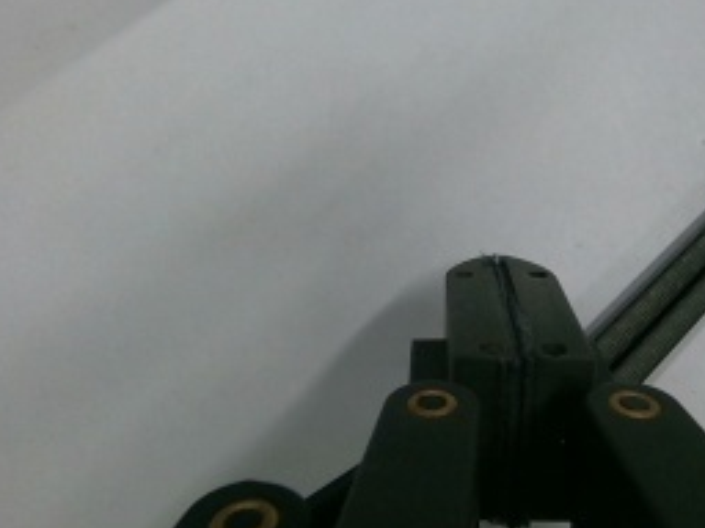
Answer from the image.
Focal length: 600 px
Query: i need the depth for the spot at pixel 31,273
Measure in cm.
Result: It's roughly 12.9 centimetres from the lens.
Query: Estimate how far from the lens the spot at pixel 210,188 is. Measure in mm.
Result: Depth: 131 millimetres.
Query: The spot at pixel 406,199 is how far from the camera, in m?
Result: I'd say 0.126 metres.
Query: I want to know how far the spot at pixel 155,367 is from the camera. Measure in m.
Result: Looks like 0.120 metres.
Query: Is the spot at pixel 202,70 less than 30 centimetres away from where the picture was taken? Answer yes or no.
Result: yes
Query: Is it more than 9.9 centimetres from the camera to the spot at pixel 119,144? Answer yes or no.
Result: yes
